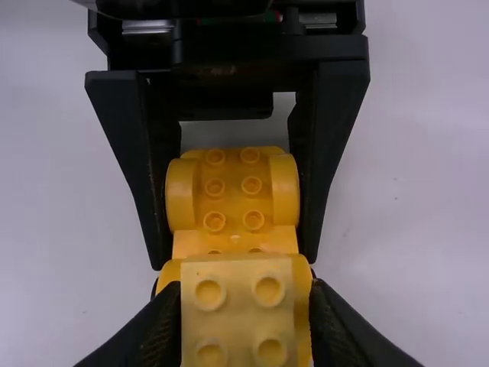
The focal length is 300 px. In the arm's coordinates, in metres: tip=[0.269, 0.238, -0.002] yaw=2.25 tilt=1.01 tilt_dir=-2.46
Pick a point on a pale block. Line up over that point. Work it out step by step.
Pale block: at (238, 313)
Going straight down, the gripper lands at: (247, 296)
Offset right in the picture ~ -0.002 m
Offset up in the picture ~ -0.006 m
Picture right, in the arm's axes = (cos(yaw), sin(yaw)) = (cos(2.25), sin(2.25)) = (-0.628, 0.778)
Picture up, in the arm's axes = (-sin(yaw), cos(yaw)) = (-0.778, -0.628)
Move = offset right * picture right + offset up * picture up = -0.002 * (-0.628, 0.778) + (-0.006) * (-0.778, -0.628) = (0.006, 0.002) m
Goal = tip + move = (0.269, 0.238) + (0.006, 0.002) = (0.275, 0.240) m
Distance to move = sqrt(0.006**2 + 0.002**2) = 0.006 m
Lined up to begin with (within 0.02 m)? 0.006 < 0.02, so yes
